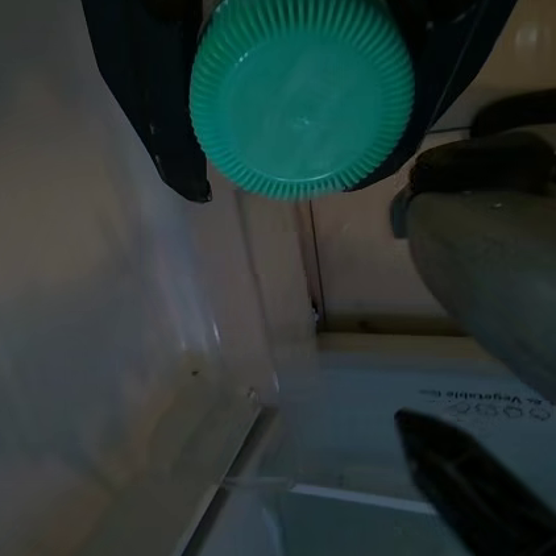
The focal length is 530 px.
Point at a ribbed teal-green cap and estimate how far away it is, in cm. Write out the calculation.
Pixel: (302, 81)
Edges: (199, 48), (407, 117)
Apparent size = √((407 − 199)² + (117 − 48)²) = 219 px
Real size ≈ 3.0 cm
Depth = focal length × real size ÷ apparent size = 530 × 3.0 ÷ 219 = 7.3 cm
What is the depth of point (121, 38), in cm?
7.0
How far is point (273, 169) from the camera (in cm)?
7.7
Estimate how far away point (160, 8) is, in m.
0.068
